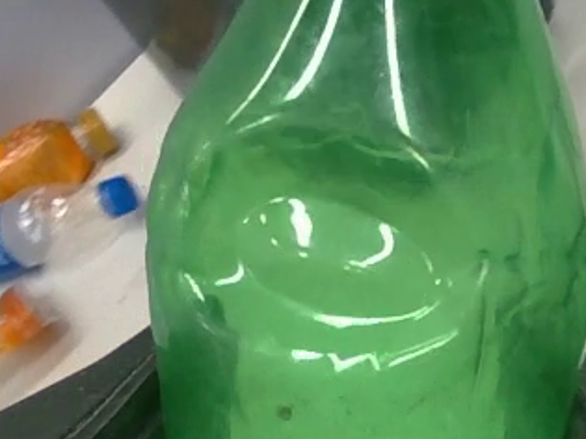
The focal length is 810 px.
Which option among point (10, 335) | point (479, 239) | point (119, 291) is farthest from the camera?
point (119, 291)

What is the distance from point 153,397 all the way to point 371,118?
0.155 feet

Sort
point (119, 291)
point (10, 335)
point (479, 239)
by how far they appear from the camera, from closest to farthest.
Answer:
point (479, 239) → point (10, 335) → point (119, 291)

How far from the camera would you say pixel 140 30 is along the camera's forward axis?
623mm

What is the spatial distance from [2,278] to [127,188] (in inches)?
4.86

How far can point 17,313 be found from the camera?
57.7 cm

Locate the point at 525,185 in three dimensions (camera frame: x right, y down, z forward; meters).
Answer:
(0.024, -0.004, 0.080)

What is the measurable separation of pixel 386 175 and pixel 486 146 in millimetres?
11

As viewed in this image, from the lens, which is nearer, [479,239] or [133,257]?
[479,239]

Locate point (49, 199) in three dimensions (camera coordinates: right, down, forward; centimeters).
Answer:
(-18.6, -1.5, 65.1)

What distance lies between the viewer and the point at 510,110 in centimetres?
8.0

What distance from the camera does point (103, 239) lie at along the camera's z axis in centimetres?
66.2

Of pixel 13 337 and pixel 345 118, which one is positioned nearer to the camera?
pixel 345 118

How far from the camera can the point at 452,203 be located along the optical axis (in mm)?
78

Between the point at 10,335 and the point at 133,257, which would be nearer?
the point at 10,335

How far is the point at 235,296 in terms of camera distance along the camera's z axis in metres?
0.08

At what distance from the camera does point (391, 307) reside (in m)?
0.08

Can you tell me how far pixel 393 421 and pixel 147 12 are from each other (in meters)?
0.53

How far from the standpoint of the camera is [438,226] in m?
0.08

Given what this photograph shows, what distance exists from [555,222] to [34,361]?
1.887 feet

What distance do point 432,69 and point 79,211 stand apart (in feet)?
1.99

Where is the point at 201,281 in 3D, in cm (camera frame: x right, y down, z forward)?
(-0.9, 0.7, 8.6)

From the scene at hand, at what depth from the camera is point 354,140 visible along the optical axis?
0.08 meters
